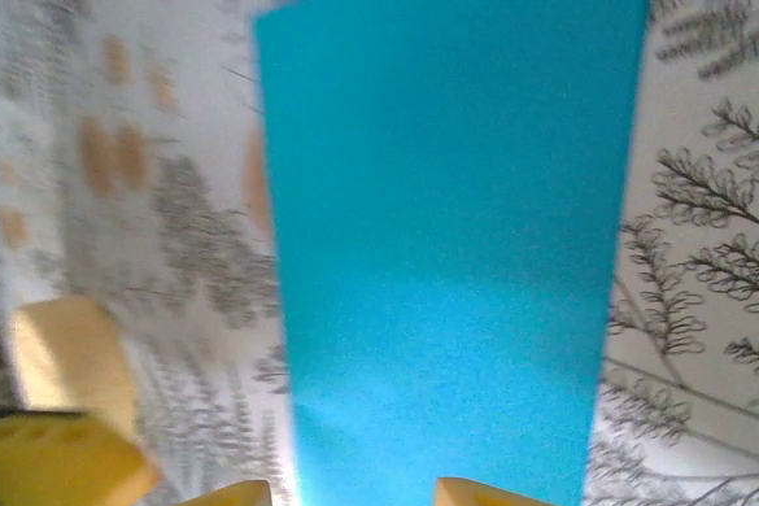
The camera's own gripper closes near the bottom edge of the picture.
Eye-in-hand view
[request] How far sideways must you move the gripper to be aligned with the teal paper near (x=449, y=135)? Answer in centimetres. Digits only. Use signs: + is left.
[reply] -2.2
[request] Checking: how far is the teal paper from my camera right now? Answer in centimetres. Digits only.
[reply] 11.3
